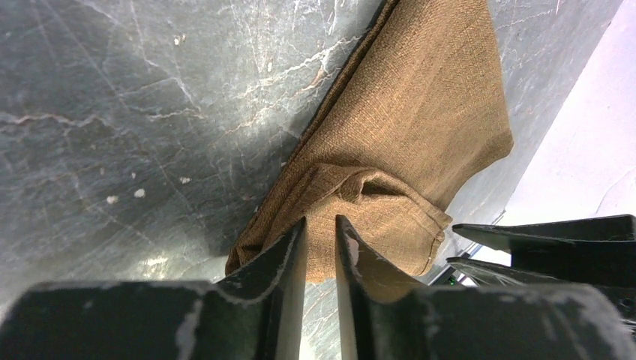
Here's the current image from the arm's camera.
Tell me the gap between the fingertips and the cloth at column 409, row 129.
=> Distance from the claw tips to the cloth at column 409, row 129 is estimated at 7.8 centimeters.
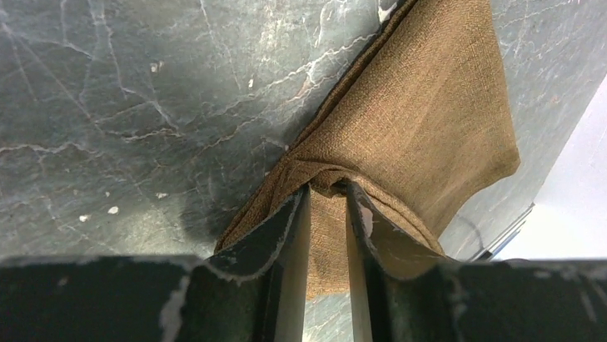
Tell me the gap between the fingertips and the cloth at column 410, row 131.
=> Distance from the claw tips to the cloth at column 410, row 131 is estimated at 6.6 centimeters.
